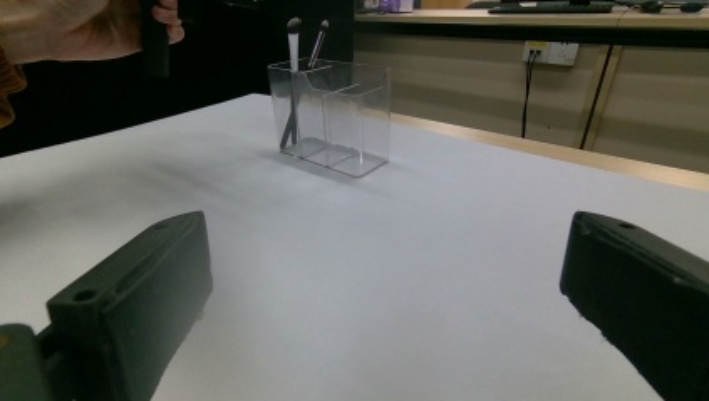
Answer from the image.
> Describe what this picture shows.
A clear divided holder with two brushes stands on a white tabletop, seen between two dark gripper jaws, with a person's hand at the upper left and a desk in the background.
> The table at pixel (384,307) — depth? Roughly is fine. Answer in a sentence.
That's 22 centimetres.
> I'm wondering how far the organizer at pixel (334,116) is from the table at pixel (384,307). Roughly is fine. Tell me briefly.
Best guess: 20 centimetres.
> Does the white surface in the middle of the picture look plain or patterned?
The white surface looks plain, with no pattern on it.
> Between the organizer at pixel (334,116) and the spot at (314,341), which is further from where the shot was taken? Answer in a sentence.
It's the organizer at pixel (334,116).
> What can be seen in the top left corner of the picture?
It is a person's hand.
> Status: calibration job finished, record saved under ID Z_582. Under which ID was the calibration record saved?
Z_582
